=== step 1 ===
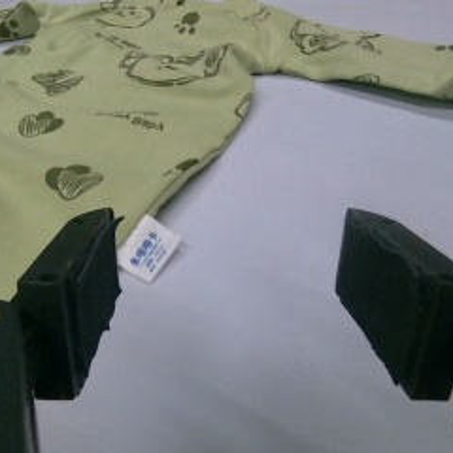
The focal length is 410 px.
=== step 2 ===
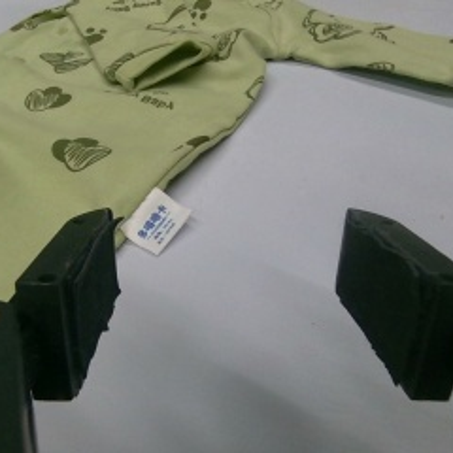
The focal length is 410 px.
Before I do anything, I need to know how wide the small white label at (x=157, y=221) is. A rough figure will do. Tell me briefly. Close to 20 mm.
